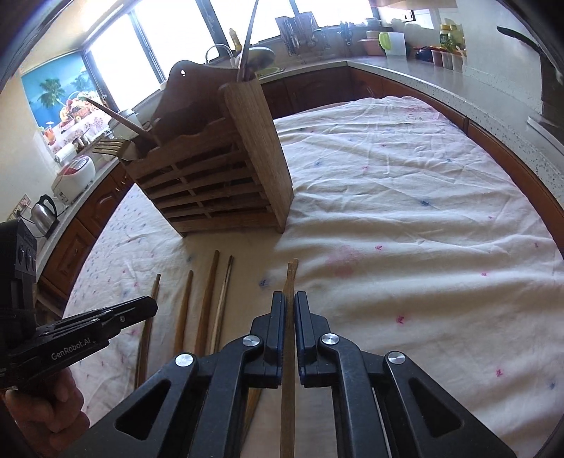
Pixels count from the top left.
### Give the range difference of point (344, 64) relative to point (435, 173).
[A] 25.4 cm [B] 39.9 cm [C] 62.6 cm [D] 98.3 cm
C

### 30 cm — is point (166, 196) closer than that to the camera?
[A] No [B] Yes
B

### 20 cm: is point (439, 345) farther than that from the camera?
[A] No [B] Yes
A

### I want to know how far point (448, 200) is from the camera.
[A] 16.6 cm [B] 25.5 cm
A

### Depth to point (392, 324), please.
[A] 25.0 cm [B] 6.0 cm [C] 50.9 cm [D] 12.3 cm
D

